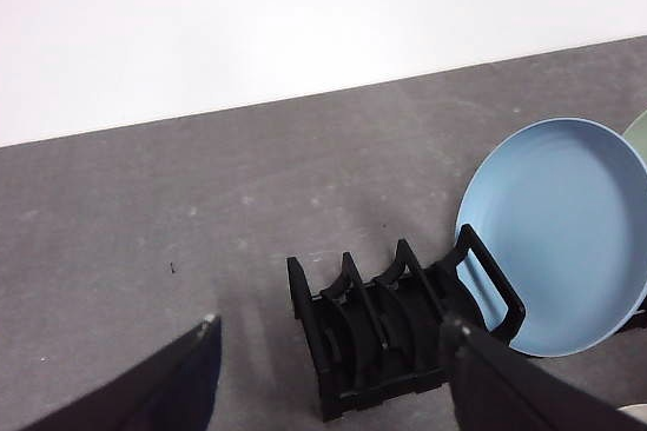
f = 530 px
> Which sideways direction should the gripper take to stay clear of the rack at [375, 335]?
left
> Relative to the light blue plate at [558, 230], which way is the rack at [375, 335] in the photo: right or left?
left
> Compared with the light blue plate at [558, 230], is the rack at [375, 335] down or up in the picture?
down
